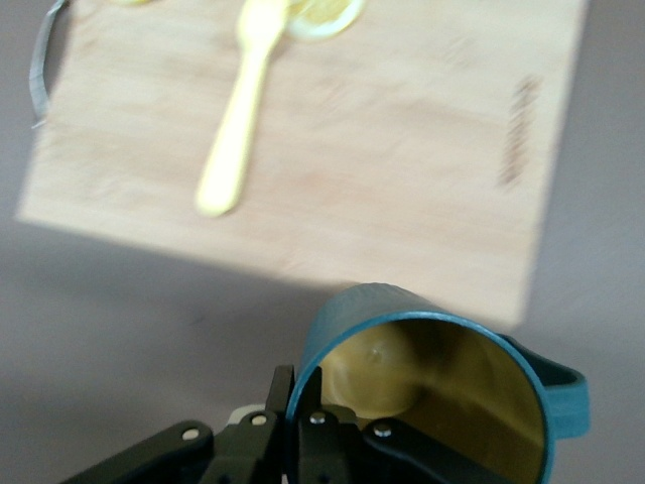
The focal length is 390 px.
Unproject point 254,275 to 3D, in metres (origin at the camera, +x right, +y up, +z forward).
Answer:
(-0.045, -0.021, 0.252)

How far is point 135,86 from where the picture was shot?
0.830ft

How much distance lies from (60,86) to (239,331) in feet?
0.67

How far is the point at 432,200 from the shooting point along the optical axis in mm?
238

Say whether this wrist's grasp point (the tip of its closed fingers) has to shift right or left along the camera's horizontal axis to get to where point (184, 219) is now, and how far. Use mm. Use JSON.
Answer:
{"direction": "left", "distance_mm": 78}

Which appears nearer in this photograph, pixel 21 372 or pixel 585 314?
pixel 585 314

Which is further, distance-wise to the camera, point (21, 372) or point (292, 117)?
point (21, 372)

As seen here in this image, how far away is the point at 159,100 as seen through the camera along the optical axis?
0.25m

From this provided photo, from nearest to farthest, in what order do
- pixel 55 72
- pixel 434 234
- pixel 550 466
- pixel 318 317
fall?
pixel 550 466 < pixel 318 317 < pixel 434 234 < pixel 55 72

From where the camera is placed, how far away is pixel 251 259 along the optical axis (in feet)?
0.81

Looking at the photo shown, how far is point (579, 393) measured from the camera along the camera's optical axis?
13.0 cm

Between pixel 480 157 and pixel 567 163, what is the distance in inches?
2.58

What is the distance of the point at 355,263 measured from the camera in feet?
0.79

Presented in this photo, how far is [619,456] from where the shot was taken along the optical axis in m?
0.24

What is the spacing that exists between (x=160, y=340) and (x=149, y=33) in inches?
8.00

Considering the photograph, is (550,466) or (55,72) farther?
(55,72)

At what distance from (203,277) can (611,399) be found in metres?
0.27

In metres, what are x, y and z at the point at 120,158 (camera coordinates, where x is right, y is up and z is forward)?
(-0.133, 0.055, 0.252)

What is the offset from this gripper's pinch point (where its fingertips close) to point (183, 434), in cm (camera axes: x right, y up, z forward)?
(-2.8, 0.7, -5.6)

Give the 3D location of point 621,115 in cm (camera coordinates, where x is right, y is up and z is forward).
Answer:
(19.3, 8.4, 25.2)

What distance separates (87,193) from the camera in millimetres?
254

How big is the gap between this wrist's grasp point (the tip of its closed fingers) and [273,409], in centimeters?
4.0

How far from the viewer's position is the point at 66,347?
0.873 ft

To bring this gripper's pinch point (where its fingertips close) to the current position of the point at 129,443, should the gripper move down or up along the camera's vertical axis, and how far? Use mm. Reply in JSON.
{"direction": "down", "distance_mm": 75}

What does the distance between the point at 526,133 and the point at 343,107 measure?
0.373 ft

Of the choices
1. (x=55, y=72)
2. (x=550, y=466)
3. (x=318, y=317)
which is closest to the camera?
(x=550, y=466)

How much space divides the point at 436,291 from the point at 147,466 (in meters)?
0.18
